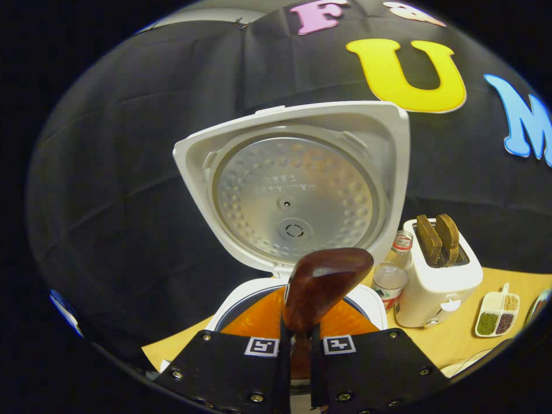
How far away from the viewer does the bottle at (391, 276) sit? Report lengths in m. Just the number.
0.221
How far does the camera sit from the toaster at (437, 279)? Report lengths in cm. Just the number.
16.2
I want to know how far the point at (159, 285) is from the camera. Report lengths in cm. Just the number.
83.5
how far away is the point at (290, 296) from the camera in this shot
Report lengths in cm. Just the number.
7.2
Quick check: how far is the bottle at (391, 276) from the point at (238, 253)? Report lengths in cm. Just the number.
23.1
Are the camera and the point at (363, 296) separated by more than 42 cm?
no
